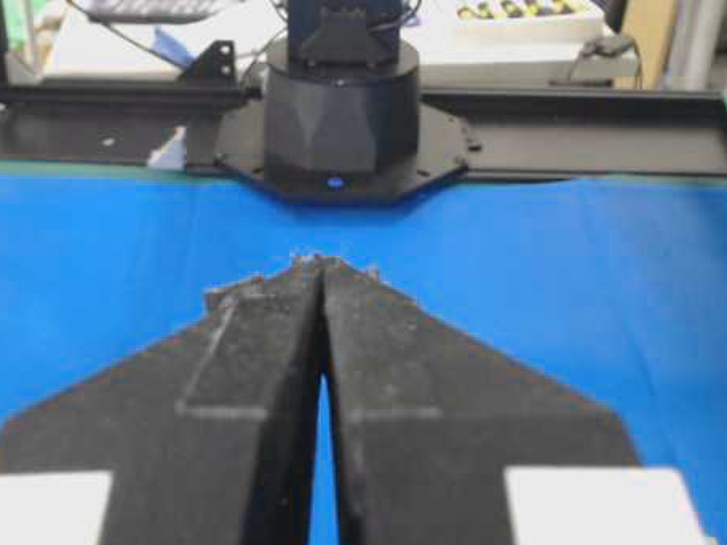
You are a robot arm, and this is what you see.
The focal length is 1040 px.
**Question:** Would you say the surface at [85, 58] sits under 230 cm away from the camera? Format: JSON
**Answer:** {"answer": true}

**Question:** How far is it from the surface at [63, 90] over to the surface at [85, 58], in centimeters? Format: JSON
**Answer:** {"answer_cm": 18.5}

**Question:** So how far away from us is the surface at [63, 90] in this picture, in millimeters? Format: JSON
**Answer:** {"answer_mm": 931}

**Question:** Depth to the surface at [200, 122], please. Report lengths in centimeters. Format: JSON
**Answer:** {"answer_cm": 89.9}

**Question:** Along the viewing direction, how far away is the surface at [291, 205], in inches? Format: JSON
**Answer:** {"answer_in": 30.6}

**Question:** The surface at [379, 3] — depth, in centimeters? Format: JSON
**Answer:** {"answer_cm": 75.1}

